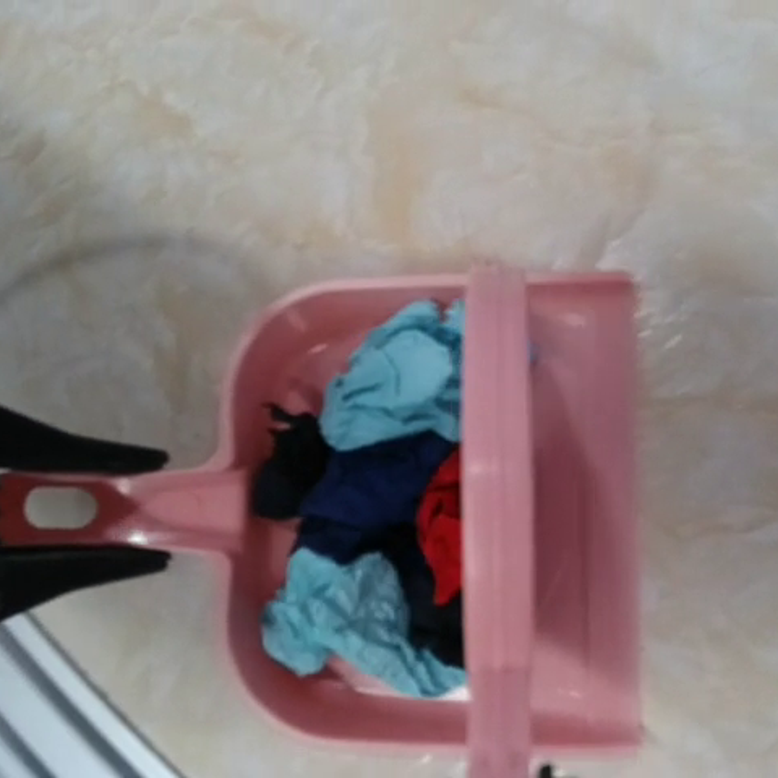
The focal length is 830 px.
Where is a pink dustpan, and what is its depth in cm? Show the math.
Position in the image: (550, 542)
Opposite edges: (315, 287), (319, 738)
Apparent size = √((319 - 315)² + (738 - 287)²) = 451 px
Real size ≈ 13.5 cm
Depth = focal length × real size / apparent size = 830 × 13.5 / 451 = 24.8 cm
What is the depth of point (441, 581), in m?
0.225
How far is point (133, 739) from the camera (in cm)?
27.1
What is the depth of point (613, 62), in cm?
26.8
